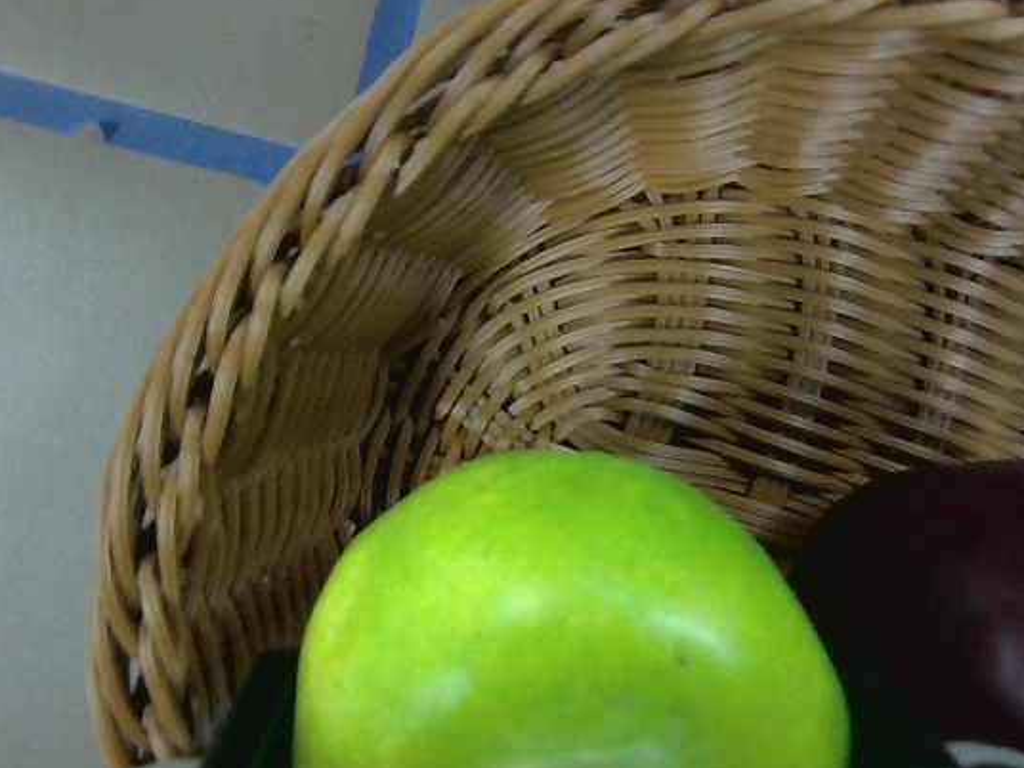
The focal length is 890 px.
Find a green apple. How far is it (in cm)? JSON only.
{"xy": [570, 639], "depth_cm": 11.3}
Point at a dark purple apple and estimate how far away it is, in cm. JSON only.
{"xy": [960, 600], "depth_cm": 15.3}
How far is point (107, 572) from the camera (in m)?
0.145
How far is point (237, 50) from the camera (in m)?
0.201
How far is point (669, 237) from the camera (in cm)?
20.0
